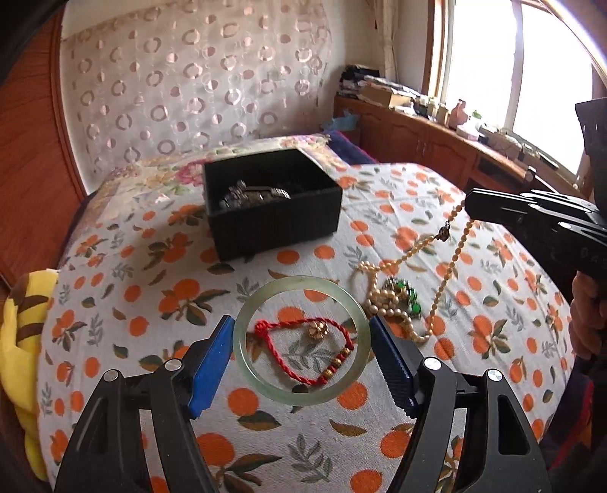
How much more depth does the cluttered wooden cabinet located at [436, 133] have than the open black box located at [273, 201]? Reply in plain English.
The cluttered wooden cabinet located at [436, 133] sits deeper in the scene than the open black box located at [273, 201], by 91.0 cm.

Can you tell if the green brooch located at [406, 296] is closer to the camera than the sheer patterned curtain located at [190, 87]?
Yes.

How far back from the lens is the point at [213, 255]? Reply in plain English.
In this image, the depth of the point at [213, 255] is roughly 22.4 cm.

How far off is the point at [207, 258] from whoever took this picture? Reply in plain English.
From where the picture was taken, the point at [207, 258] is about 22.0 cm away.

What is the range offset of the point at [408, 181] behind the point at [365, 439]? Reply in plain English.
The depth of the point at [408, 181] exceeds that of the point at [365, 439] by 25.1 cm.

depth from camera for the point at [390, 244]
Reply in plain English.
The range from the camera to the point at [390, 244] is 24.3 cm.

Say which is more distant from the camera: the point at [247, 127] or the point at [322, 203]. Reply in plain English.
Checking the point at [247, 127] against the point at [322, 203], the farther from the camera turns out to be the point at [247, 127].

How far is the open black box located at [273, 201] away from the green brooch located at [406, 296]? Reply in plain English.
From the open black box located at [273, 201] to the green brooch located at [406, 296] it is 14.0 cm.

